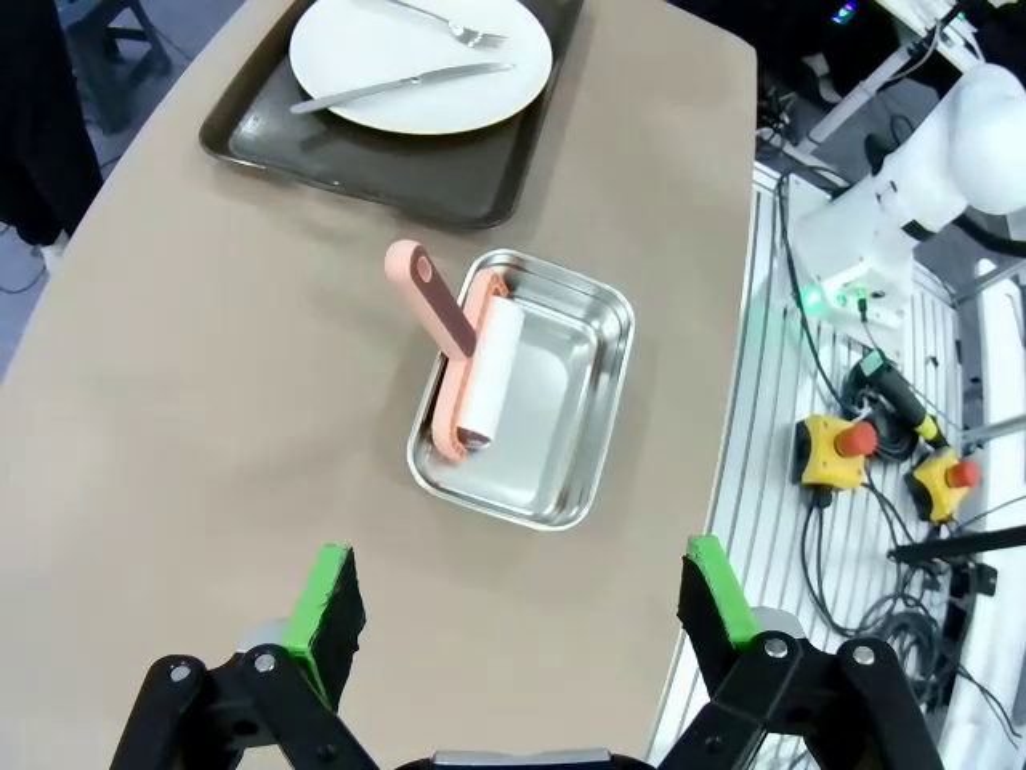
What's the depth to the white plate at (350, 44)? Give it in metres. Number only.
0.482
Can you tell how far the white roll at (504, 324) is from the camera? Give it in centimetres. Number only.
40.3
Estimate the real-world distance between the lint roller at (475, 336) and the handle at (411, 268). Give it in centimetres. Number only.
10.3
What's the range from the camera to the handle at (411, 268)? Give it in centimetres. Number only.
28.4
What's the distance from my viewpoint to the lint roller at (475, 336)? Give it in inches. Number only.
15.0
